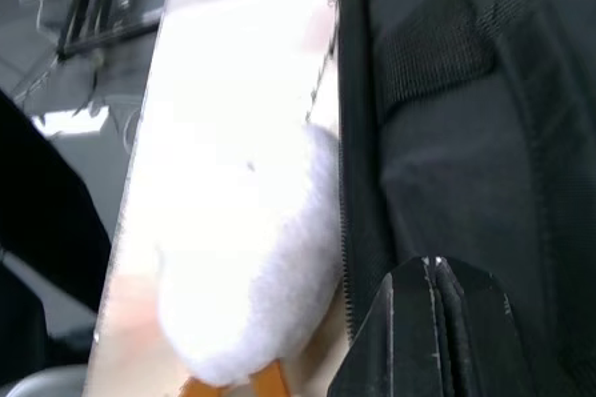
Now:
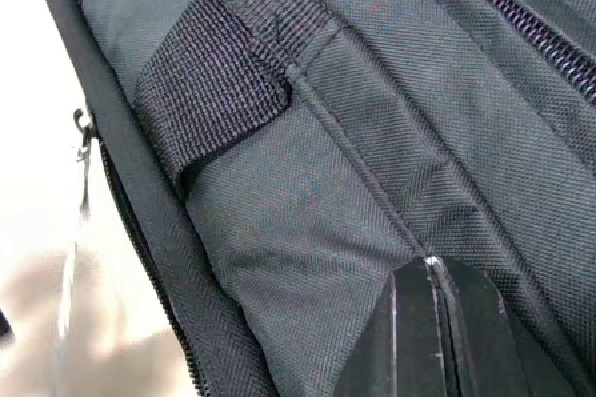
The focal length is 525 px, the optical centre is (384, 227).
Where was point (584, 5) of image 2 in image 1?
out of view
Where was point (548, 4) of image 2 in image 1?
out of view
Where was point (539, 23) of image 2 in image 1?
out of view
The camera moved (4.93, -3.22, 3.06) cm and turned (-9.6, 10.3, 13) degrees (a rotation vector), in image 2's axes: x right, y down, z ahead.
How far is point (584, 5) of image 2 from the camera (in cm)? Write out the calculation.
Same point in image 1: out of view, so can't triangulate
Depth ~ 10.4 cm
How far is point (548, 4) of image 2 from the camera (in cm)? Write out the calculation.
Same point in image 1: out of view, so can't triangulate
Depth ~ 10.5 cm
